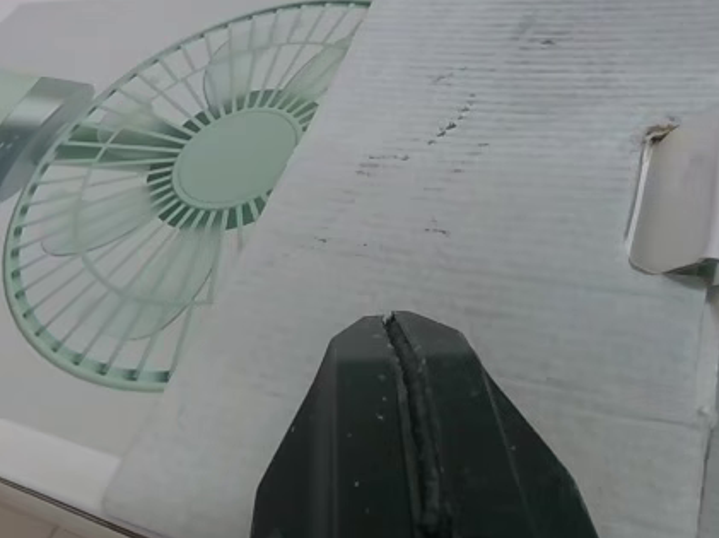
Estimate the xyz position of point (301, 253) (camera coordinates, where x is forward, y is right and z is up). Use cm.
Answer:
(11.7, -1.0, 0.3)

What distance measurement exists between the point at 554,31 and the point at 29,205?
11.6cm

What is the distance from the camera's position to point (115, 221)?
0.457 ft

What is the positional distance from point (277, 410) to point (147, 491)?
22mm

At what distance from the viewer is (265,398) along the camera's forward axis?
101 millimetres

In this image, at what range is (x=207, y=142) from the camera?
14.3cm

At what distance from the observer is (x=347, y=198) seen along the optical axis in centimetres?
12.1

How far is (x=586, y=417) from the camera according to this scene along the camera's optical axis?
0.280 ft

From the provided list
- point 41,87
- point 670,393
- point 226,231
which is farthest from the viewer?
point 41,87

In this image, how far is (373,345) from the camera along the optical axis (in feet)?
0.297

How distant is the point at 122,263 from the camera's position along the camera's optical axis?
0.131 m

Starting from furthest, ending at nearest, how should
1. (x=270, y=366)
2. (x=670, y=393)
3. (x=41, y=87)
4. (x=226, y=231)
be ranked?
(x=41, y=87)
(x=226, y=231)
(x=270, y=366)
(x=670, y=393)

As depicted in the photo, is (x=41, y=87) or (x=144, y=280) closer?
(x=144, y=280)

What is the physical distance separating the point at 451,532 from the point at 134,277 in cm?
8.9

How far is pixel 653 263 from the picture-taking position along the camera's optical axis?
9.6cm

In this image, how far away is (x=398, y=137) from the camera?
0.411 feet

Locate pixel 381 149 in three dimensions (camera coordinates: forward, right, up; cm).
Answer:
(12.5, 0.4, 2.2)

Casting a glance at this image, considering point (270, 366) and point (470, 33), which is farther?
point (470, 33)

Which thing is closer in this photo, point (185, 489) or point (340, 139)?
point (185, 489)

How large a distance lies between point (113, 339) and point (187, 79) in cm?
7.0

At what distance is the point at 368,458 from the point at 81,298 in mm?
85

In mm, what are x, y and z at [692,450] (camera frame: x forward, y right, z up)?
(80, 40, -22)

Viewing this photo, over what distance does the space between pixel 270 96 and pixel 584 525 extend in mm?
110
